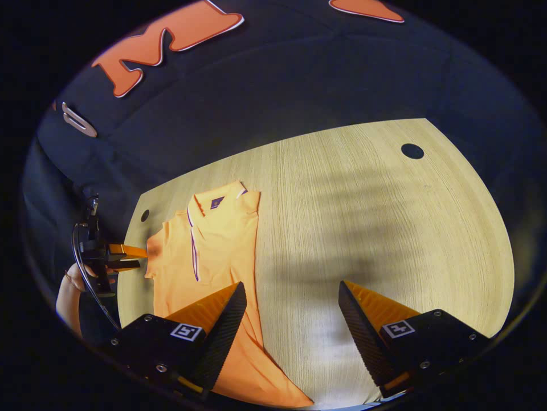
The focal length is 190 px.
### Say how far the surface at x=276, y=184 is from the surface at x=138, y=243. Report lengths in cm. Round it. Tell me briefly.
approx 53 cm

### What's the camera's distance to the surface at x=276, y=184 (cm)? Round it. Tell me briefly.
Looks like 39 cm.

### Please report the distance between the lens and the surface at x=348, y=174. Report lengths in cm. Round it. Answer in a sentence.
I'd say 34 cm.

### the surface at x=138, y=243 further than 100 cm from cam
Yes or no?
no

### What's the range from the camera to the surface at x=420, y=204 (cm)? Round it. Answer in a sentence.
The depth is 24 cm.

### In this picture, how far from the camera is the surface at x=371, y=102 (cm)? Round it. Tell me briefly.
About 32 cm.

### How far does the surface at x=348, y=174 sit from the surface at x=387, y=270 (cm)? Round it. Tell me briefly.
Just about 22 cm.

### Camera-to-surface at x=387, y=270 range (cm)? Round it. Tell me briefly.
Looks like 21 cm.

